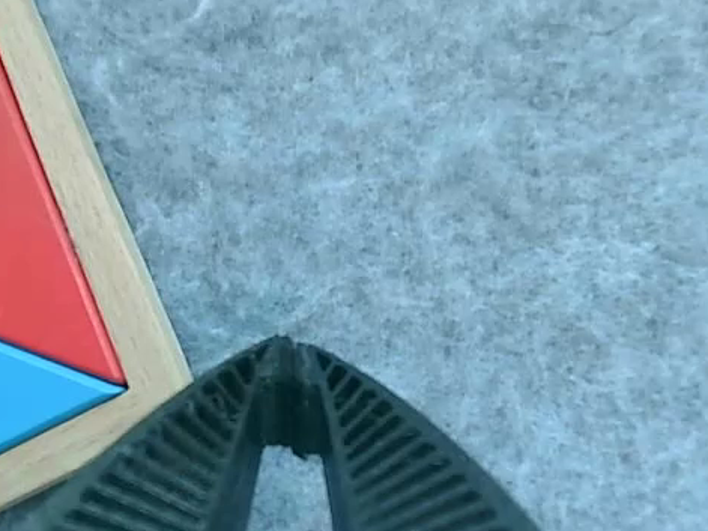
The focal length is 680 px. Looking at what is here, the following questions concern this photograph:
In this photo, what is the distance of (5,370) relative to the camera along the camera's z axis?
13.2cm

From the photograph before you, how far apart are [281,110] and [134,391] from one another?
0.218ft

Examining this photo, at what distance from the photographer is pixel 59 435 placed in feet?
0.426

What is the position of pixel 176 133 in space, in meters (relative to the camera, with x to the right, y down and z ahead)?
(-0.039, -0.029, 0.148)

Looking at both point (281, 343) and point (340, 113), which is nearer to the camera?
point (281, 343)

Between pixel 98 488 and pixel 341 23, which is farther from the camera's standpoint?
pixel 341 23

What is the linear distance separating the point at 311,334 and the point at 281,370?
25mm

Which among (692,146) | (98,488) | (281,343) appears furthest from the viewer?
(692,146)

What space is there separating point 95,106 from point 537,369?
4.37 inches

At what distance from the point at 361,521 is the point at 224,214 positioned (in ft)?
0.252

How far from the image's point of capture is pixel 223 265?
14.3 cm

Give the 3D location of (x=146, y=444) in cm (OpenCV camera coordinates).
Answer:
(-2.9, 2.5, 9.7)

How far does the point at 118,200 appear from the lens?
14.6cm

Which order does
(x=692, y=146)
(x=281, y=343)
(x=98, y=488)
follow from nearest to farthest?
(x=98, y=488)
(x=281, y=343)
(x=692, y=146)

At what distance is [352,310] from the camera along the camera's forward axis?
0.460 ft

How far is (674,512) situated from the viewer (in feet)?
0.429

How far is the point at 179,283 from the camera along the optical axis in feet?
0.468

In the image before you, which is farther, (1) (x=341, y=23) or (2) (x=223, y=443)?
(1) (x=341, y=23)

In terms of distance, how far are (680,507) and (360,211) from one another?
83mm

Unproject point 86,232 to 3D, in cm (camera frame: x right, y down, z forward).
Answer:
(-5.4, -0.7, 13.6)

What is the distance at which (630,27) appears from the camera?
148 mm

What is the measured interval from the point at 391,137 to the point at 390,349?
45mm

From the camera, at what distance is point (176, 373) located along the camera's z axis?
0.131 m
